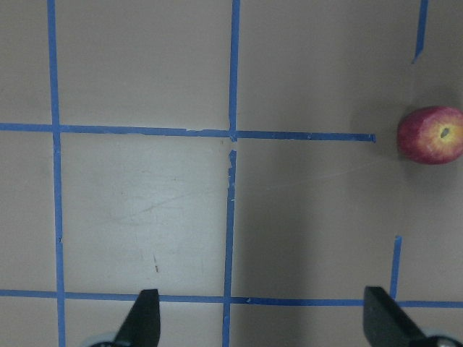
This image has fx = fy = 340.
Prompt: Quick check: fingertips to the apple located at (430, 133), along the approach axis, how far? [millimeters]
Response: About 248 mm.

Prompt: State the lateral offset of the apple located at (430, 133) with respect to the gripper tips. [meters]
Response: Just about 0.218 m to the right.

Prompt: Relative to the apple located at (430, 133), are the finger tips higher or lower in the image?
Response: The finger tips are lower in the image.

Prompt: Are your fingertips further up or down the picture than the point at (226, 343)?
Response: In the picture, the fingertips appear further up.

